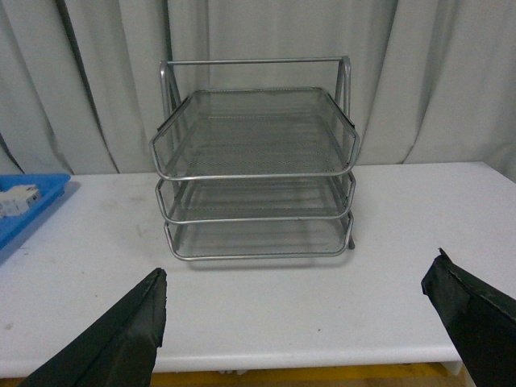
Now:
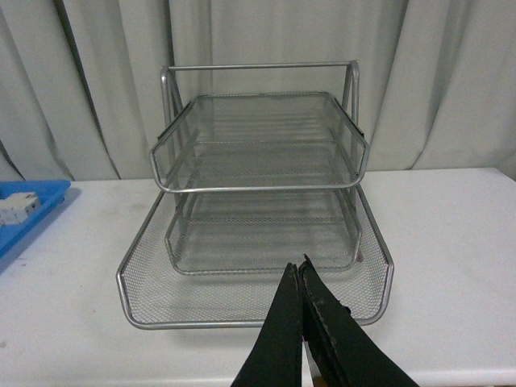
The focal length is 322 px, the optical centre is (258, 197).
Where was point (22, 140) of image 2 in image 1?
[22, 134]
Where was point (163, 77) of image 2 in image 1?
[162, 72]
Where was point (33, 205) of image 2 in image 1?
[34, 197]
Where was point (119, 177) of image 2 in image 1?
[118, 171]
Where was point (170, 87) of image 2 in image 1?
[169, 81]
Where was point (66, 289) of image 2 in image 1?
[68, 276]
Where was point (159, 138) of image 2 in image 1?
[158, 129]
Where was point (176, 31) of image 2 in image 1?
[174, 28]
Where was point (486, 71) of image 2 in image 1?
[472, 67]
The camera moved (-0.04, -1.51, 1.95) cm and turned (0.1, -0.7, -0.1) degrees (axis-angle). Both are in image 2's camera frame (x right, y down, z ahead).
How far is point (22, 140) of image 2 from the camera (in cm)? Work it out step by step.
Same point in image 1: (22, 134)
Lens distortion: small
With the camera's turn undone = (22, 134) rotated by (-0.1, 0.7, 0.1) degrees = (28, 135)
Disparity in x = 28 - 22 = 6 px, too small to triangulate
Estimated depth ≈ 65.8 cm
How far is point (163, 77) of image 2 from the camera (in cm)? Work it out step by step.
Same point in image 1: (162, 72)
Lens distortion: small
With the camera's turn undone = (162, 72) rotated by (-0.1, 0.7, 0.1) degrees = (167, 73)
Disparity in x = 167 - 163 = 4 px, too small to triangulate
Estimated depth ≈ 48.5 cm
